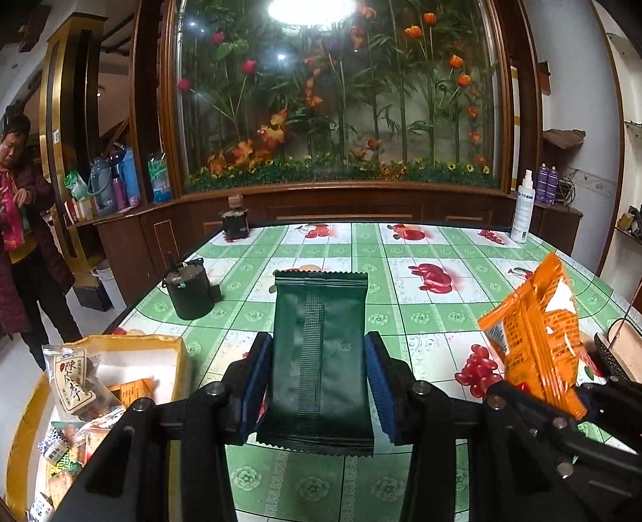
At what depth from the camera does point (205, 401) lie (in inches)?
2.67

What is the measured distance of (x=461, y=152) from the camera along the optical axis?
1160mm

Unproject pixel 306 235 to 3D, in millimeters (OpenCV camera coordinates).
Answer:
(-31, -54, 549)

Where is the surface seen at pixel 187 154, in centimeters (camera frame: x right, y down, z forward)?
(-73.9, -59.7, 121.4)

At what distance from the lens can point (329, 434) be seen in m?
0.093

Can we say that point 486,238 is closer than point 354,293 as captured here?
No

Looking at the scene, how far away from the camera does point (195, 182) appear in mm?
1264

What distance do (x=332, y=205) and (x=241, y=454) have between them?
1.162 metres

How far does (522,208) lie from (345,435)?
0.620m

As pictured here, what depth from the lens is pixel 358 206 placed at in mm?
1224

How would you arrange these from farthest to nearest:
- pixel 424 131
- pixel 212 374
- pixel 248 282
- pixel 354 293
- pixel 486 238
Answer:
pixel 424 131 > pixel 486 238 > pixel 248 282 > pixel 212 374 > pixel 354 293

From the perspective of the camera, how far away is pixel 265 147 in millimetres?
1173

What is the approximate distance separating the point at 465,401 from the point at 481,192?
1.382 meters

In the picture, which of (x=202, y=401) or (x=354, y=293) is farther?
(x=354, y=293)

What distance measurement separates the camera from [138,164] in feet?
3.736

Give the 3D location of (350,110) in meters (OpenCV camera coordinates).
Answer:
(0.144, -0.735, 1.107)

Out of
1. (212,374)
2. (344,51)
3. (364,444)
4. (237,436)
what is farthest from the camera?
(344,51)

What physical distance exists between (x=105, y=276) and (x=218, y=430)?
2046mm

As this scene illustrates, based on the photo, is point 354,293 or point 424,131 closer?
point 354,293

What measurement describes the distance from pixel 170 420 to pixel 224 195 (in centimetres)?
128.8

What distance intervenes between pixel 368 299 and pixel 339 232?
0.246 metres

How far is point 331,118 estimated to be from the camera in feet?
3.687

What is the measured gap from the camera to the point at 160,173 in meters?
1.182
